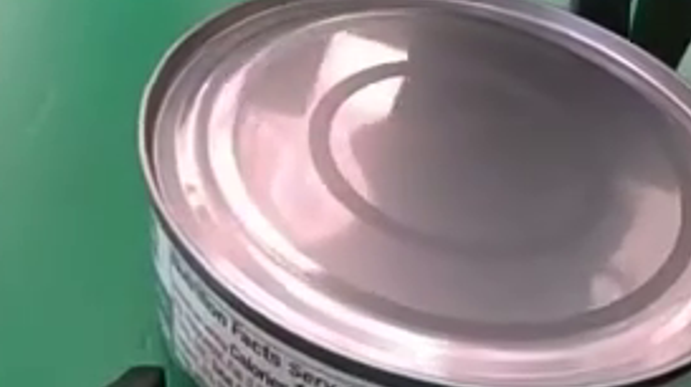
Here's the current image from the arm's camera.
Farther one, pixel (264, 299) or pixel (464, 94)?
pixel (464, 94)

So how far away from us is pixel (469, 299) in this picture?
0.092 metres

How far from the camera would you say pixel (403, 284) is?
0.093 metres

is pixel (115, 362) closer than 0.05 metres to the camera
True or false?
false

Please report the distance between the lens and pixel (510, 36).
0.129 metres

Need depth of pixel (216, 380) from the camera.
0.102 metres

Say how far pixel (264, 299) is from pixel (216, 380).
0.019 metres

